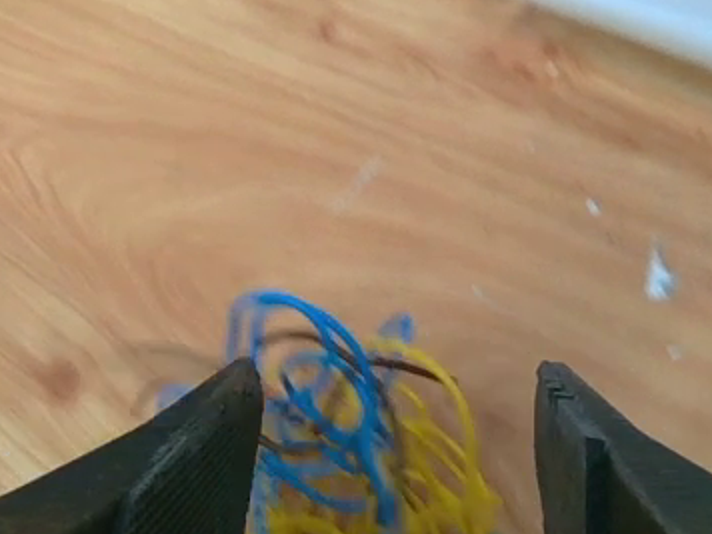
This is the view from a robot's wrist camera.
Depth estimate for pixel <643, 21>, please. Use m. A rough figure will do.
0.22 m

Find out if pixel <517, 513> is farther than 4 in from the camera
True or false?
true

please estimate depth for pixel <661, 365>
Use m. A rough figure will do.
0.21 m

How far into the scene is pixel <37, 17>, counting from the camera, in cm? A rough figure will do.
35 cm

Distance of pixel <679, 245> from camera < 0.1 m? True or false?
false

